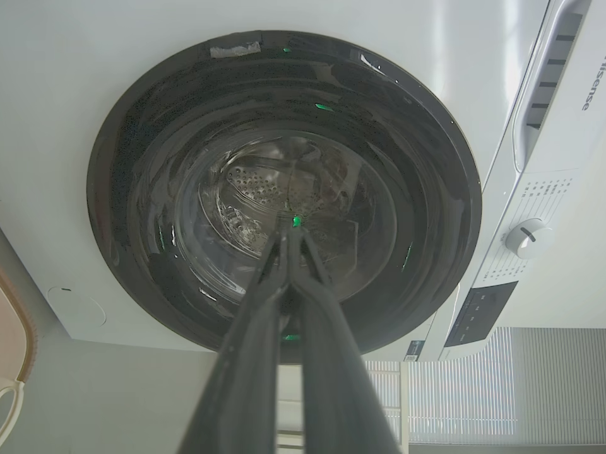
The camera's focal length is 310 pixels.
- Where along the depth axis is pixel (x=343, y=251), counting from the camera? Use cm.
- 49.5 cm
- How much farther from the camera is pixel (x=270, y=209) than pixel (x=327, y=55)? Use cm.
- 18.9 cm
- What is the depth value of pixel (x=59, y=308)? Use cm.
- 58.5 cm
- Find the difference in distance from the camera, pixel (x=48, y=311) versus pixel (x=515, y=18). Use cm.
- 32.2 cm
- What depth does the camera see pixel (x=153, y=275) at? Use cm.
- 45.9 cm
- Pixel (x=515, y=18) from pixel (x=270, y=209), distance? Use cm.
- 36.5 cm
